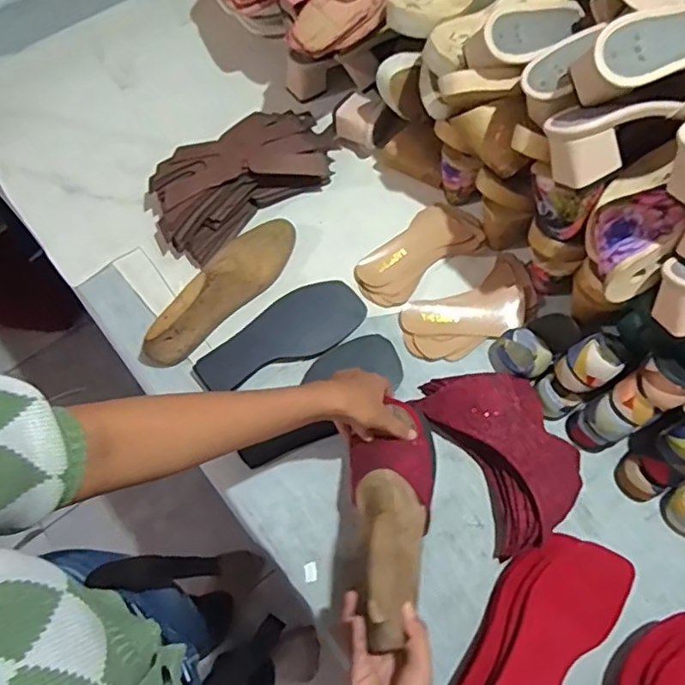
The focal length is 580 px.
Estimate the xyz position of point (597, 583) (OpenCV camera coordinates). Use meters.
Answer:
(0.252, 0.238, 0.577)

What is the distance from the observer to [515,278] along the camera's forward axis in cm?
76.7

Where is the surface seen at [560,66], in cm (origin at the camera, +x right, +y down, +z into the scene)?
(21.0, -26.5, 56.0)

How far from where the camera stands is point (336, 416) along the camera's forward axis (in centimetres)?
54.2

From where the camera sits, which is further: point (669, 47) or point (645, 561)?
point (645, 561)

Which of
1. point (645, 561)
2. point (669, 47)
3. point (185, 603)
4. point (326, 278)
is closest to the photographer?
point (669, 47)

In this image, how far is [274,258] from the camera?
72.6 cm

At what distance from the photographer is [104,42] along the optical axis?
2.961 feet

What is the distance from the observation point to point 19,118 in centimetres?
83.0

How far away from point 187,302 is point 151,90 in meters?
0.416

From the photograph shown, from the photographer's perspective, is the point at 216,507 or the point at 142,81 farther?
the point at 216,507

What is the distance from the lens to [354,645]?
513 millimetres

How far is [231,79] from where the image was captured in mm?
855

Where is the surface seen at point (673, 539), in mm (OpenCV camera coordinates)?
(366, 218, 645)

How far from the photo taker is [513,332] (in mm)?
692

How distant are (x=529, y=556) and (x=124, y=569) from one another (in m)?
0.398

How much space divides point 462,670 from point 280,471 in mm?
273

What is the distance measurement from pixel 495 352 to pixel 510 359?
2.4 centimetres

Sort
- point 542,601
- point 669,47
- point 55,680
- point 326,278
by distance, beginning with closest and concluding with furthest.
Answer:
point 55,680
point 669,47
point 542,601
point 326,278

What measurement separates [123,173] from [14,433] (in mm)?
568

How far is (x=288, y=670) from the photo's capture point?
1226 mm

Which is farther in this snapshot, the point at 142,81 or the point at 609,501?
the point at 142,81

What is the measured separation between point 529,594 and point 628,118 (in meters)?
0.455
